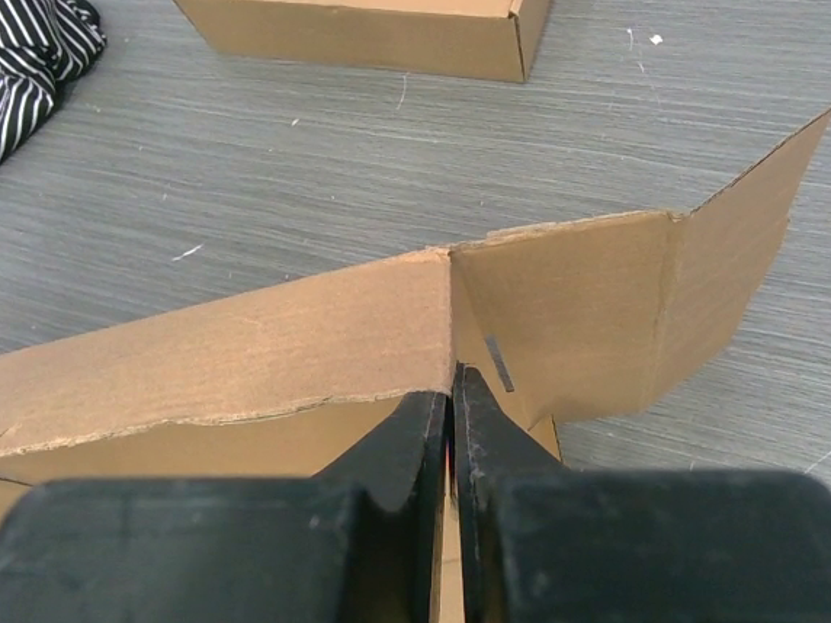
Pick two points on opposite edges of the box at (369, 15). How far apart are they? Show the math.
True span ~ 26.5 cm
Opposite edges: (186, 15), (545, 15)
Span in pixels = 545 - 186 = 359 px
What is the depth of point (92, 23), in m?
0.492
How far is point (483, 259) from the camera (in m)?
0.170
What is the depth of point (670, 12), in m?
0.386
